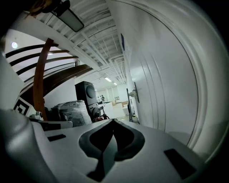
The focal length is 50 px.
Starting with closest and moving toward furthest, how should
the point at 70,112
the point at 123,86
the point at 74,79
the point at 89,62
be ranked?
the point at 70,112 → the point at 89,62 → the point at 74,79 → the point at 123,86

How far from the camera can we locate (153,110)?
329mm

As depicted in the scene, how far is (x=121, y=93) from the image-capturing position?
653.3 centimetres

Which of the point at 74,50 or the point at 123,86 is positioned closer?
the point at 74,50

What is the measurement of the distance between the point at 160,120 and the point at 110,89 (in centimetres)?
659.1

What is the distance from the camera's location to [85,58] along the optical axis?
4.749 ft

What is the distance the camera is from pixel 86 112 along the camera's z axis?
3.935 ft

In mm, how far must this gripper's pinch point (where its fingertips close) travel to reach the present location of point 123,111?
2984

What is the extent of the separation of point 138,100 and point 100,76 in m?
3.14

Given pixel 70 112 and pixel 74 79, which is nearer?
pixel 70 112

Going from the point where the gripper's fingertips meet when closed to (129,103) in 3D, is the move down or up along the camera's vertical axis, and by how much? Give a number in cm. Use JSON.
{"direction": "down", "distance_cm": 18.4}

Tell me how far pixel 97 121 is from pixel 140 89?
4.293 ft

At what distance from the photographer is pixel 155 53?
0.17 m

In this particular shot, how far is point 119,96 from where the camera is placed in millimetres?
6596

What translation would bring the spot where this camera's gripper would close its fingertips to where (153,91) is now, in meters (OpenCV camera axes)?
(0.254, -0.061, 0.186)

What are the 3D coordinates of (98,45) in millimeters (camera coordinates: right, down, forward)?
(-463, -1411, 1305)

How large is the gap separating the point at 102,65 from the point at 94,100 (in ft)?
5.01

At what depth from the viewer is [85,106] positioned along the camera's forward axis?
125.7cm

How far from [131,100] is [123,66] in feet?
7.53

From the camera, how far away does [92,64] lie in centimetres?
186.2

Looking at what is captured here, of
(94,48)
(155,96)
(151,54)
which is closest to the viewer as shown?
(151,54)

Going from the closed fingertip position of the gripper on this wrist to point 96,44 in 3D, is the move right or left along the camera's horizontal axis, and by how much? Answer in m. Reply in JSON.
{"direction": "left", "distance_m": 0.507}

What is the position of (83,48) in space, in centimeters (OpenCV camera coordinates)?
(-91.7, -132.6, 124.4)

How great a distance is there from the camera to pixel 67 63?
6.940 feet

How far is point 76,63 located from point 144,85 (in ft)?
12.46

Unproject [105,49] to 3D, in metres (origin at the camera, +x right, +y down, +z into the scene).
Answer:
(-0.260, -1.421, 1.516)

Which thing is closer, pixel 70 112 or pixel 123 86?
pixel 70 112
